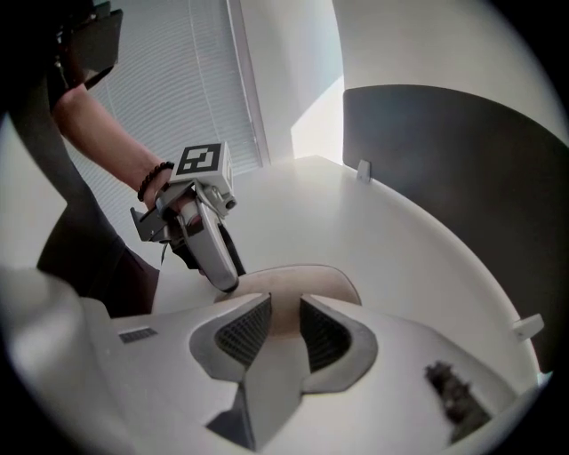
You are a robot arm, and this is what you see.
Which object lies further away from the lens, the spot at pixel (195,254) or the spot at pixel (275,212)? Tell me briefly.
Looks like the spot at pixel (275,212).
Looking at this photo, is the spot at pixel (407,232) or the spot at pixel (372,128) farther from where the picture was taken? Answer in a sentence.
The spot at pixel (372,128), it's more distant.
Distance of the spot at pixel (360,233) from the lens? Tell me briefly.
22.0 centimeters from the camera.
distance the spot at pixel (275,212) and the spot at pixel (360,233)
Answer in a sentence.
I get 18.3 centimeters.
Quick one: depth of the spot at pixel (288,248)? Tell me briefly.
Close to 22.5 centimeters.
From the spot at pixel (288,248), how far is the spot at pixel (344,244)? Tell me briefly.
approx 9.4 centimeters
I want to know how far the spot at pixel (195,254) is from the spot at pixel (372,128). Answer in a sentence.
It comes to 42.4 centimeters.
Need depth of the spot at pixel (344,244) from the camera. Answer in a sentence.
I'd estimate 21.0 centimeters.
